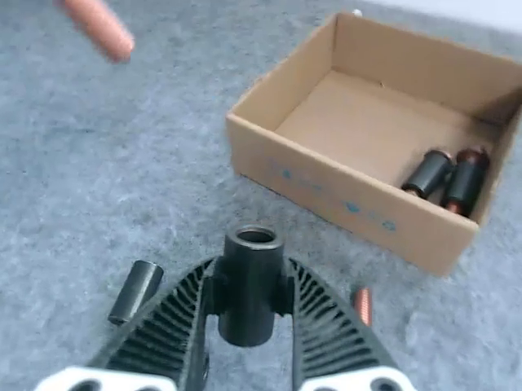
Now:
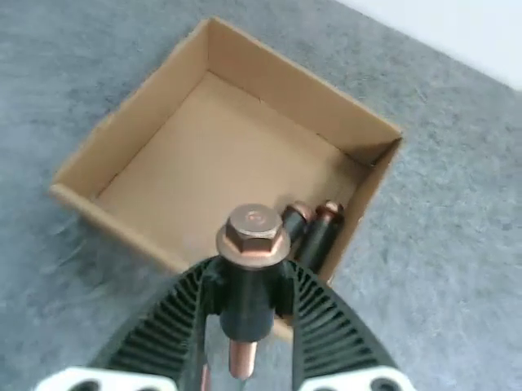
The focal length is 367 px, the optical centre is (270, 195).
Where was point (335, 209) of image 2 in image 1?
[480, 151]
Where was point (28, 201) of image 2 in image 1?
[194, 160]
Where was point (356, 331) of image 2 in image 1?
on the gripper
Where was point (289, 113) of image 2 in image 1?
[411, 89]
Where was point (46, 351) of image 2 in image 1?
hidden
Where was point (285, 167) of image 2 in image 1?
[415, 130]
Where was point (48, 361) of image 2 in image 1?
hidden
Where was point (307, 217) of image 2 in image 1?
[452, 158]
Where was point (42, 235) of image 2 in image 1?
[206, 183]
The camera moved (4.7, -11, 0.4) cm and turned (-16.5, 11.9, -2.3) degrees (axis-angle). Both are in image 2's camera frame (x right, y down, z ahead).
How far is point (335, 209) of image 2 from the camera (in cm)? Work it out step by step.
Same point in image 1: (480, 151)
Lens distortion: small
Corrected for the turn = (480, 151) rotated by (16.5, -11.9, 2.3) degrees = (403, 53)
Disparity in y = 53 - 209 = -156 px
Pixels from centre = 53 - 195 = -142 px
Depth = (focal length · move down - pixels from centre · move ahead) / disparity = (367 · (-11) - (-142) · 0.4) / (-156) = (-4037 - (-56.8)) / (-156) = -3980.2 / (-156) = 25.5 cm
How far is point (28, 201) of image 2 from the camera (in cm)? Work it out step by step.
Same point in image 1: (194, 160)
Lens distortion: small
Corrected for the turn = (194, 160) rotated by (16.5, -11.9, 2.3) degrees = (104, 35)
Disparity in y = 35 - 201 = -166 px
Pixels from centre = 35 - 195 = -160 px
Depth = (focal length · move down - pixels from centre · move ahead) / disparity = (367 · (-11) - (-160) · 0.4) / (-166) = (-4037 - (-64)) / (-166) = -3973 / (-166) = 23.9 cm
